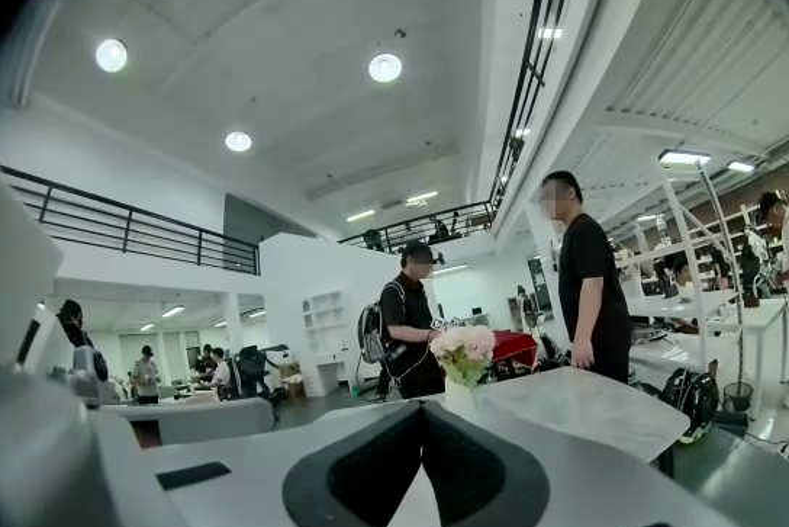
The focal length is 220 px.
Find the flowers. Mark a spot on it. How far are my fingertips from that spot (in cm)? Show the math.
Where the fingertips would meet: pixel (409, 397), depth ≈ 10.7 cm
Flowers: pixel (464, 352), depth ≈ 48.3 cm
Ahead = object depth - fingertip depth = 48.3 - 10.7 = 37.6 cm
Right of the fingertips ≈ 10.2 cm
Down from the fingertips ≈ 7.6 cm
Total distance = sqrt(ahead^2 + right^2 + down^2) = sqrt(37.6^2 + 10.2^2 + 7.6^2) = 39.7 cm
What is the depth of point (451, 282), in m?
6.175
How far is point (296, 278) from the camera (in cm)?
432.5
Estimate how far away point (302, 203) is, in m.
6.827
